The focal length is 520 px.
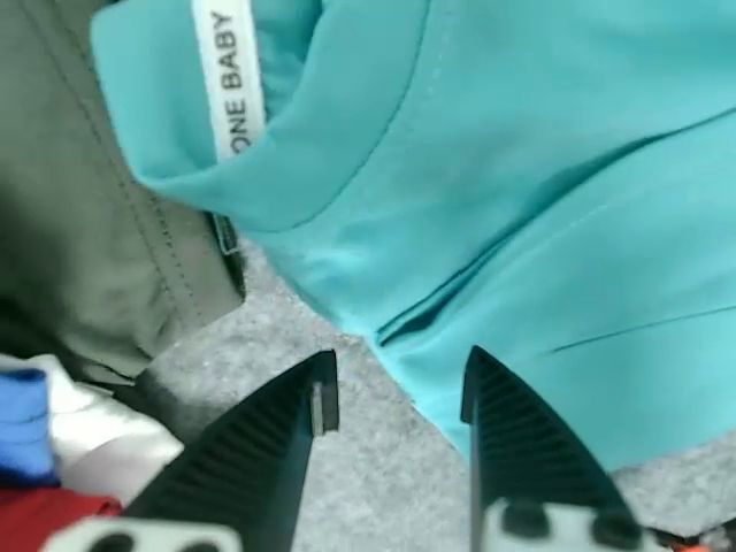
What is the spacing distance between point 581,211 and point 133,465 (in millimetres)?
146

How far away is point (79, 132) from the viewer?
11.6cm

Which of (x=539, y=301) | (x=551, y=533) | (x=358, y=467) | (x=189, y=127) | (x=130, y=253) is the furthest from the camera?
(x=358, y=467)

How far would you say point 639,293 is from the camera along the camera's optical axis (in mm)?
156

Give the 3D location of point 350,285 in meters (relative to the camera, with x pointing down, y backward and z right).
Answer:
(0.002, -0.132, -0.004)

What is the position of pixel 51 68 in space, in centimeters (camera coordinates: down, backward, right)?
(-4.4, -10.9, -6.6)

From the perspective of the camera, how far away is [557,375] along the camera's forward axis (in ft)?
0.567

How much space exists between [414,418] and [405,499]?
45 millimetres

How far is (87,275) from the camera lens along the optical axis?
0.128 meters

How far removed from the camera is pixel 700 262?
0.152m

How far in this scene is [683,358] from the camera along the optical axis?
169 mm

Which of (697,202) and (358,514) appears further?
(358,514)

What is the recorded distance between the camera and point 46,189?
11.9 centimetres

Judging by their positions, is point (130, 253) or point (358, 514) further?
point (358, 514)

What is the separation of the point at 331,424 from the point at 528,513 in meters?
0.056

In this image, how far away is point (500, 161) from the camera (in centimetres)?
12.4

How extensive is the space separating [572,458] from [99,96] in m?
0.120

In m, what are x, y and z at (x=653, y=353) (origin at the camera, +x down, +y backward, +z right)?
(0.025, -0.169, 0.094)

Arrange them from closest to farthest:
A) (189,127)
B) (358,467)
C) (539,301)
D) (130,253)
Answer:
1. (189,127)
2. (130,253)
3. (539,301)
4. (358,467)

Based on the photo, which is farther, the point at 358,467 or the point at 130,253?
the point at 358,467

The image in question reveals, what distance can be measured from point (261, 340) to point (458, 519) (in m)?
0.125

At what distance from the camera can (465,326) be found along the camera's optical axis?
15.3 cm

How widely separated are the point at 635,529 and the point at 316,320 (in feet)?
0.342
